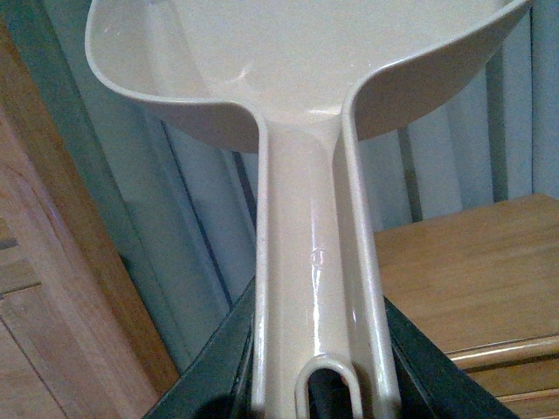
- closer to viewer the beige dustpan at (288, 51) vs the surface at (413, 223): beige dustpan at (288, 51)
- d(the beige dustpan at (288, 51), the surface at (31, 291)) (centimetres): 38.6
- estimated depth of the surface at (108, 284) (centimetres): 40.5
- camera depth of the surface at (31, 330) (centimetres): 41.2
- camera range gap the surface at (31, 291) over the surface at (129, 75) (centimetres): 20.5
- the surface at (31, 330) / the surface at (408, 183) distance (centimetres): 75.3
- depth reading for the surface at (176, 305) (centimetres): 88.2
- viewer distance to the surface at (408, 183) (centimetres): 81.6
